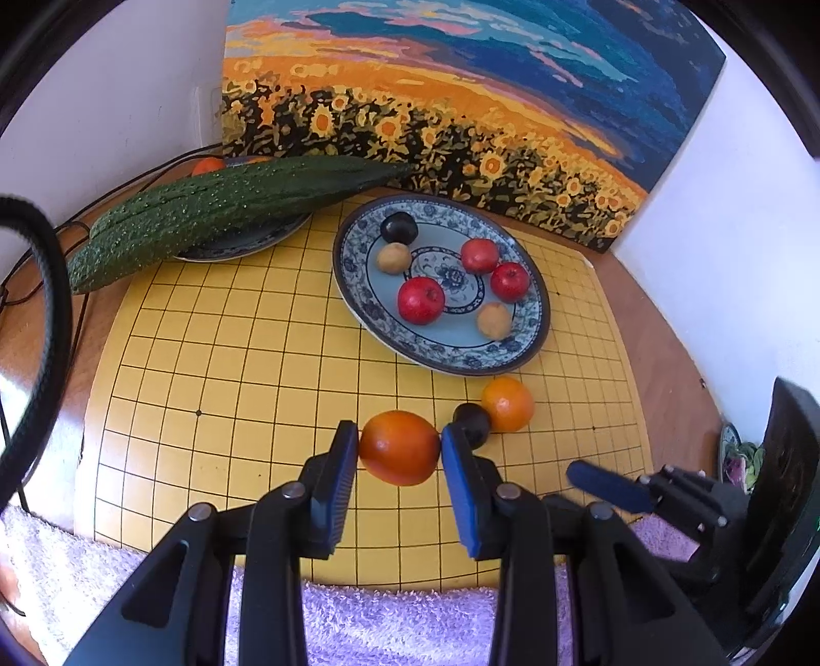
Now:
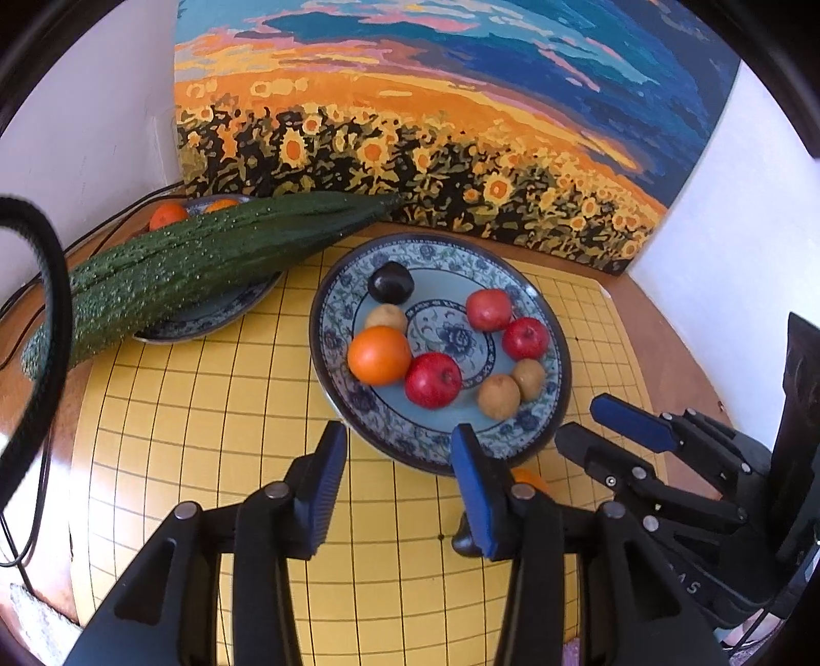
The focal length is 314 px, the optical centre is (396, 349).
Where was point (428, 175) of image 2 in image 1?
[433, 150]
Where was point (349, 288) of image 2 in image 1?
[365, 231]
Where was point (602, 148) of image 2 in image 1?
[585, 135]
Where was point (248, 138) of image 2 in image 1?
[284, 110]
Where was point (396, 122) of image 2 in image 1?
[409, 105]
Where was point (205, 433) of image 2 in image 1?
[235, 333]
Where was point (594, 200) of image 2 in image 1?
[577, 180]
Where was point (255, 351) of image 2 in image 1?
[283, 273]
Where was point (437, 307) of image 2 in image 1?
[436, 252]
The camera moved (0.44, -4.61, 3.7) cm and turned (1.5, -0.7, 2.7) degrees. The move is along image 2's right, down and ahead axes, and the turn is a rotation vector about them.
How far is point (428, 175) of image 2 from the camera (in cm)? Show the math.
Same point in image 1: (433, 150)
Lens distortion: too large to triangulate
Depth ~ 22.5 cm
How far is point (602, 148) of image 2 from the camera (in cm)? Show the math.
Same point in image 1: (585, 135)
Lens distortion: too large to triangulate
Depth ~ 18.9 cm
